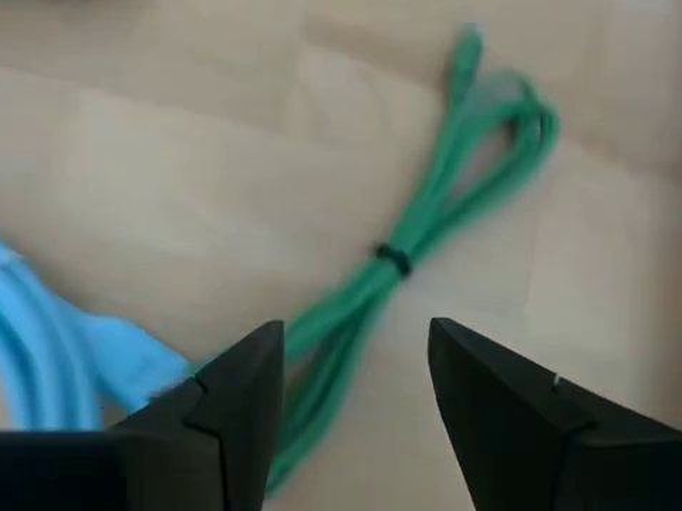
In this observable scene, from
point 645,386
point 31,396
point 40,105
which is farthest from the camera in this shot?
point 645,386

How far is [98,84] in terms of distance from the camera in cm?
14.6

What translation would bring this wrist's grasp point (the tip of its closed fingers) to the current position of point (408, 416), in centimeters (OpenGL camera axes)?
(1.8, -3.3, -4.0)

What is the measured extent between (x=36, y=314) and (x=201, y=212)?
0.183 ft

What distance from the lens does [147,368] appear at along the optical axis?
0.134 metres

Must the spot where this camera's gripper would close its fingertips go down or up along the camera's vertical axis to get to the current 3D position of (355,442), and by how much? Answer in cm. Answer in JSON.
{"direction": "down", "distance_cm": 4.0}

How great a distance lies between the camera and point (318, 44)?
0.162 meters

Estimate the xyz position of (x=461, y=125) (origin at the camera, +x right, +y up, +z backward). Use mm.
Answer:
(42, 46, -165)

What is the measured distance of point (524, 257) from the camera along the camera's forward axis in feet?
0.541

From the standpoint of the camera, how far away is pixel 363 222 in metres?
0.156

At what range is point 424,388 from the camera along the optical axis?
0.498ft

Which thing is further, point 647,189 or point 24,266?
point 647,189

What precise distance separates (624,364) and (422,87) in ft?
0.396

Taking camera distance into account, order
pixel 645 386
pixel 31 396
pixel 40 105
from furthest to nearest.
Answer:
pixel 645 386
pixel 40 105
pixel 31 396

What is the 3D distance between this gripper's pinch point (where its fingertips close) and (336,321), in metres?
0.036

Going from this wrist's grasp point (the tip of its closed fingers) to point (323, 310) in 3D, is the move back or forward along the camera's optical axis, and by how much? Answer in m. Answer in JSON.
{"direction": "forward", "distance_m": 0.035}

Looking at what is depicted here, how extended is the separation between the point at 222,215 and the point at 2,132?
7.4 cm

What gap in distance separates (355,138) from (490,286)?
0.226 feet

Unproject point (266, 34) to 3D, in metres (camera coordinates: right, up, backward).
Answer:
(-0.026, 0.078, -0.159)

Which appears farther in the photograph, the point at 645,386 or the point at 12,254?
the point at 645,386

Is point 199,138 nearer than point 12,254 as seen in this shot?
No

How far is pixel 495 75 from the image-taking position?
173 mm

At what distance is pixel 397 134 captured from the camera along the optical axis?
6.40 inches

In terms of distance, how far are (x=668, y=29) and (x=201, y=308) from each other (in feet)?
0.689

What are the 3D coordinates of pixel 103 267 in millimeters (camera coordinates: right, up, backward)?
(-75, -4, -138)

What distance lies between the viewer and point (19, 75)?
141 millimetres

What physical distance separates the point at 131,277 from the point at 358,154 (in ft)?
0.280
